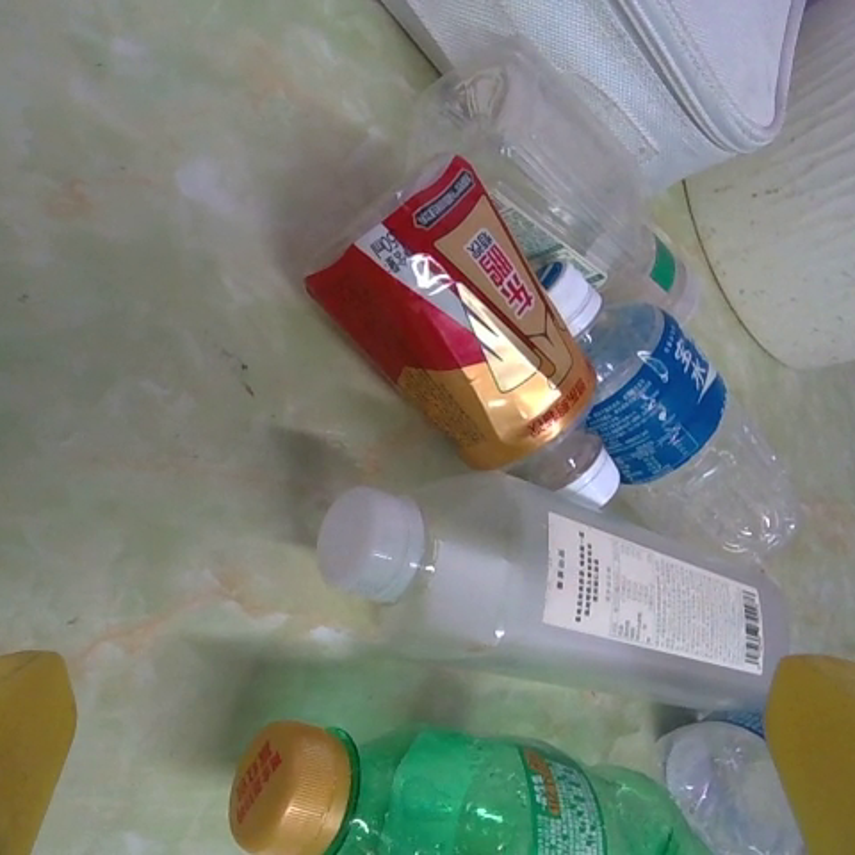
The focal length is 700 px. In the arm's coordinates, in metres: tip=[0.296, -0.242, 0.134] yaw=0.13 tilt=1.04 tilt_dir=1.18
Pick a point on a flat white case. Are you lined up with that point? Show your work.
Flat white case: pixel (677, 61)
Going straight down, the gripper lands at: (128, 652)
Offset right in the image: about 0.142 m
Offset up in the image: about 0.218 m
Image right, in the arm's axes = (cos(yaw), sin(yaw)) = (cos(0.13), sin(0.13)) = (0.992, 0.130)
Image up, in the arm's axes = (-sin(yaw), cos(yaw)) = (-0.130, 0.992)
Move = offset right * image right + offset up * image up = 0.142 * (0.992, 0.130) + 0.218 * (-0.130, 0.992) = (0.113, 0.235) m
Target = tip + move = (0.296, -0.242) + (0.113, 0.235) = (0.409, -0.007) m
Distance to move = sqrt(0.113^2 + 0.235^2) = 0.261 m
Lined up (within 0.02 m)? 0.261 >= 0.02, so no
